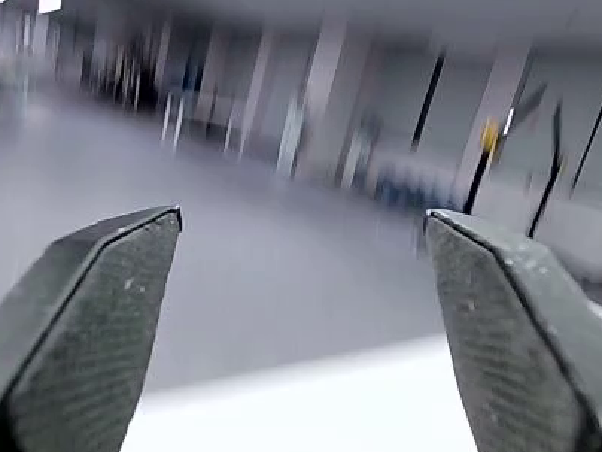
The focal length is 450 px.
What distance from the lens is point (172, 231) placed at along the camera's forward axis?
99 millimetres

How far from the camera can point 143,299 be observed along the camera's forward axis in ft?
0.279

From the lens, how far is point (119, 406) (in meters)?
0.078

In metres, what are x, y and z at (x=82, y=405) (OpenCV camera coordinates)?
(-0.031, 0.025, 0.067)

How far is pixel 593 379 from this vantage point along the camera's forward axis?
54 millimetres

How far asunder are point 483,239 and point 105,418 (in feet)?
0.216

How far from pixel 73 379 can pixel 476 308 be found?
0.201 feet

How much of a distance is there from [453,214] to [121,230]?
0.198 ft

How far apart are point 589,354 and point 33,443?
6.8cm

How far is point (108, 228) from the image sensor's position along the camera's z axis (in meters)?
0.078

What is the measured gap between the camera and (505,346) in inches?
2.63

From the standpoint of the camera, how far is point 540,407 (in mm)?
61

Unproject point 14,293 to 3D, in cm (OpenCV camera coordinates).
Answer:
(-3.9, 0.9, 6.4)

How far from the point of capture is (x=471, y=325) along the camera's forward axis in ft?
0.254

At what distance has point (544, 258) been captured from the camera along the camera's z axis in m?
0.066

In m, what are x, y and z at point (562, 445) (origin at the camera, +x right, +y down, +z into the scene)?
(0.032, 0.027, 0.057)
